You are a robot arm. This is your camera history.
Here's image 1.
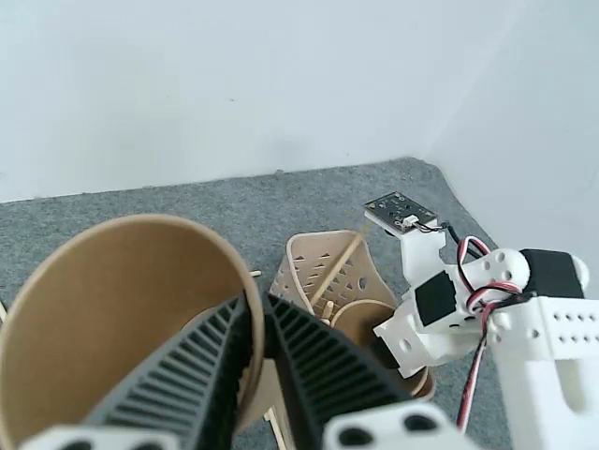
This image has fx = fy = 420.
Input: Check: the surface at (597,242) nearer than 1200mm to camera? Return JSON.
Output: {"result": true}
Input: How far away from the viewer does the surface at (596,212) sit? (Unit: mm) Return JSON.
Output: {"result_mm": 638}
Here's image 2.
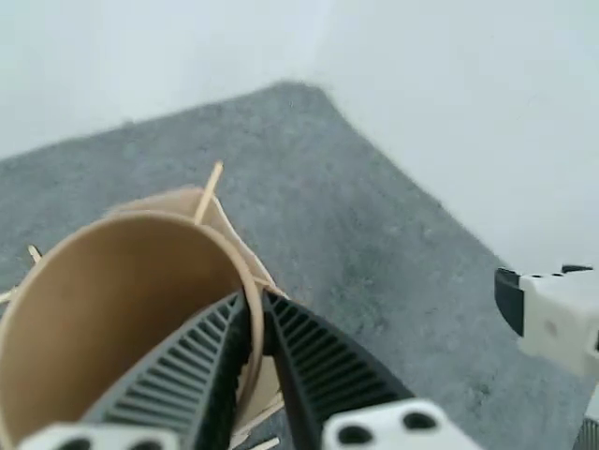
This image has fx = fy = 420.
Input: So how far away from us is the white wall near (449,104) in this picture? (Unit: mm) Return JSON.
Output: {"result_mm": 587}
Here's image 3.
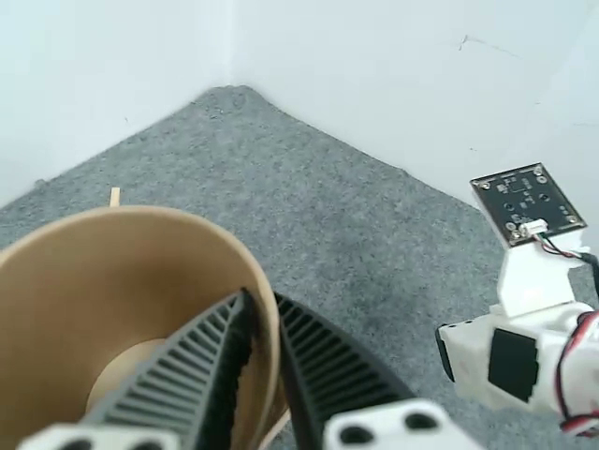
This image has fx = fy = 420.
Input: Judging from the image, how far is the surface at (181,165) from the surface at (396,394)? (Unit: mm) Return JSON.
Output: {"result_mm": 514}
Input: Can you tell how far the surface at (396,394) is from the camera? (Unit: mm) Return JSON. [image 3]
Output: {"result_mm": 84}
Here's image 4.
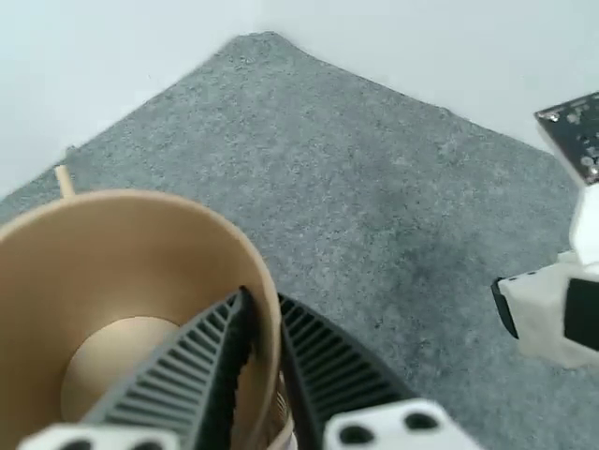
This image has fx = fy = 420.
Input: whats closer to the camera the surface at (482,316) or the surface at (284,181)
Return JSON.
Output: {"result": "surface at (482,316)"}
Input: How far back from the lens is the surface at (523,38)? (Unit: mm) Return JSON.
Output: {"result_mm": 397}
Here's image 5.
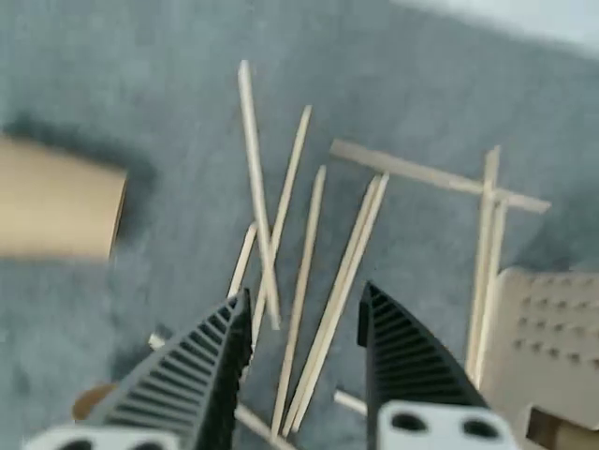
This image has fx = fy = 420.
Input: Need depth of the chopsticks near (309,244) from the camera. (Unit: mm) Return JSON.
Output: {"result_mm": 307}
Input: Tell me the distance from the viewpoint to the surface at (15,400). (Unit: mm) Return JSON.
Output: {"result_mm": 296}
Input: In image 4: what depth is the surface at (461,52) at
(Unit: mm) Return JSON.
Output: {"result_mm": 411}
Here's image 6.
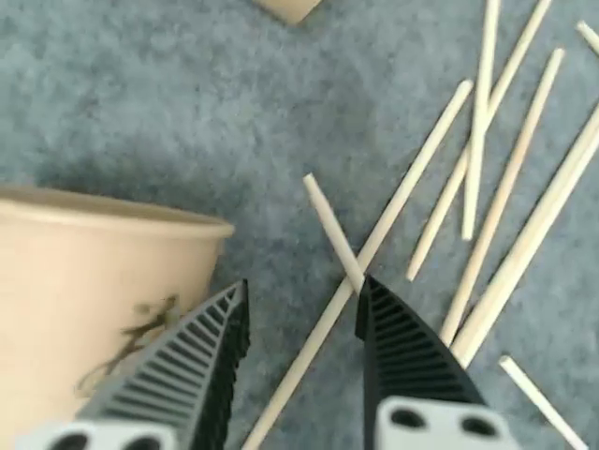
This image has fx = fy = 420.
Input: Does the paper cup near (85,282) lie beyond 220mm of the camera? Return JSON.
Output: {"result": false}
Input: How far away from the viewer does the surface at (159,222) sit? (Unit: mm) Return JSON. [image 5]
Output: {"result_mm": 308}
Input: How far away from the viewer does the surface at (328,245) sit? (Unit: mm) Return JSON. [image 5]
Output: {"result_mm": 310}
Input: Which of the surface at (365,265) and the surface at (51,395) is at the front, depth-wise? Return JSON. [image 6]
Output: {"result": "surface at (51,395)"}
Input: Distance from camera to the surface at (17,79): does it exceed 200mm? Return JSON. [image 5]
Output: {"result": true}
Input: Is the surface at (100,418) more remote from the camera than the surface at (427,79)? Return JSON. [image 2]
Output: {"result": false}
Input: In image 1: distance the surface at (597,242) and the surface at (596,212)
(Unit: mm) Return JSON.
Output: {"result_mm": 45}
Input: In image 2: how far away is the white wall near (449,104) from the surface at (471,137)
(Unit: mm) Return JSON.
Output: {"result_mm": 54}
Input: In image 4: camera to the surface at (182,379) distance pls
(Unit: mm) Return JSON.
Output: {"result_mm": 88}
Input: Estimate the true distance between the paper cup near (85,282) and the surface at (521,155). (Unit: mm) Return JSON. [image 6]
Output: {"result_mm": 182}
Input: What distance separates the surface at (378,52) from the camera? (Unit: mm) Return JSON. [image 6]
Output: {"result_mm": 179}
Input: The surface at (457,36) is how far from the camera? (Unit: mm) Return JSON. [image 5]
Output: {"result_mm": 324}
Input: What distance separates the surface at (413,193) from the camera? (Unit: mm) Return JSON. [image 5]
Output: {"result_mm": 309}
